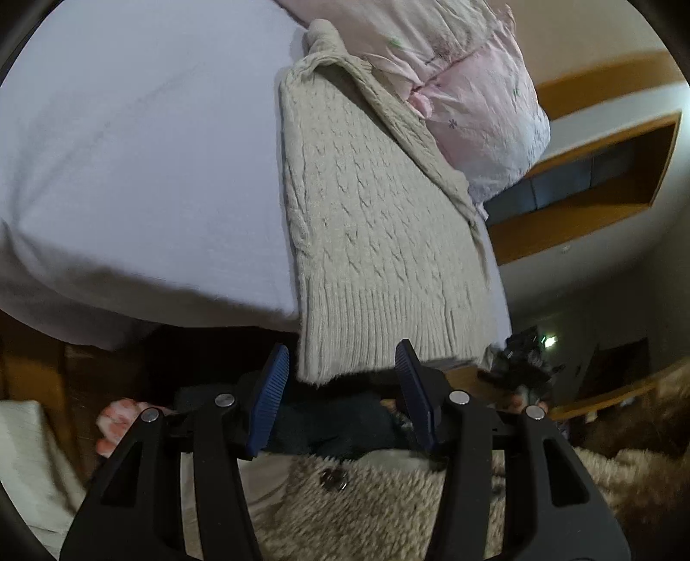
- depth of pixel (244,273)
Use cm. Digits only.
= 11.7
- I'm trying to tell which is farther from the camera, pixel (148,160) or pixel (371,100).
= pixel (371,100)
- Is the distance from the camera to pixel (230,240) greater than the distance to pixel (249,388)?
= yes
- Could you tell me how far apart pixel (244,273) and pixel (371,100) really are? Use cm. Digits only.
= 30.8
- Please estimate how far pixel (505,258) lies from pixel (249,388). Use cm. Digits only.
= 237.5
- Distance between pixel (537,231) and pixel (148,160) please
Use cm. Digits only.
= 246.3
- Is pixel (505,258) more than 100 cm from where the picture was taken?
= yes
